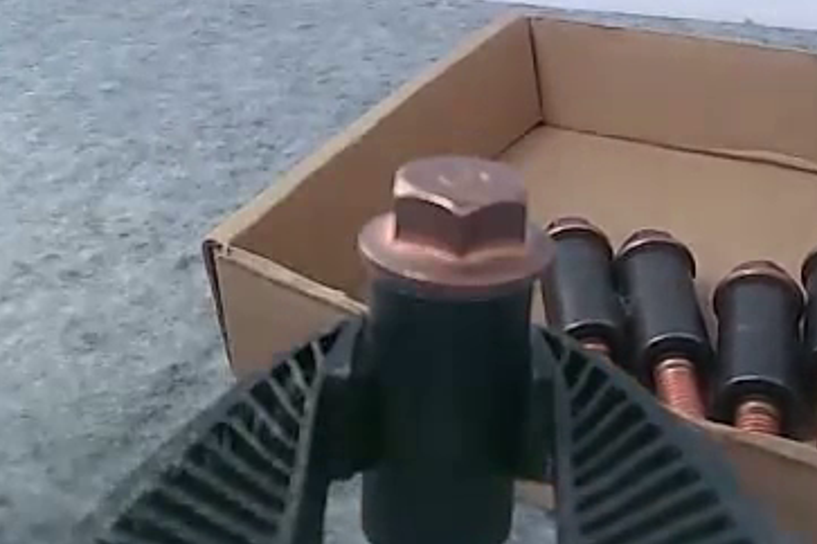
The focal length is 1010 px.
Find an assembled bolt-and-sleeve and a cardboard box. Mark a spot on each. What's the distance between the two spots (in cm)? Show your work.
Assembled bolt-and-sleeve: at (449, 268), depth ≈ 10.5 cm
Cardboard box: at (770, 109), depth ≈ 30.8 cm
Difference in the image plane ≈ 8.8 cm
Depth difference = 30.8 - 10.5 = 20.3 cm
Straight-line distance = √(difference in the image plane² + depth difference²) = √(8.8² + 20.3²) = 22.1 cm
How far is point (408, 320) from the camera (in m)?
0.11
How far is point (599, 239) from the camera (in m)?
0.26
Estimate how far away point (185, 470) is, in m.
0.09
